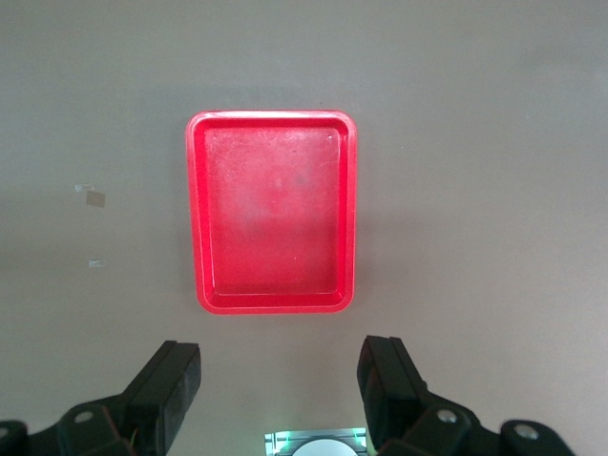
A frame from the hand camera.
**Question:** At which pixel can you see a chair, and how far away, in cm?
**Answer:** This image doesn't seem to have a chair in it.

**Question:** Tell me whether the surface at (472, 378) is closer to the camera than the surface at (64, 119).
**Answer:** No

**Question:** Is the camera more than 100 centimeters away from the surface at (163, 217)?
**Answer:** No

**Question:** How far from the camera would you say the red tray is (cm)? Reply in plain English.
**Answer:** Close to 60.2 centimeters.

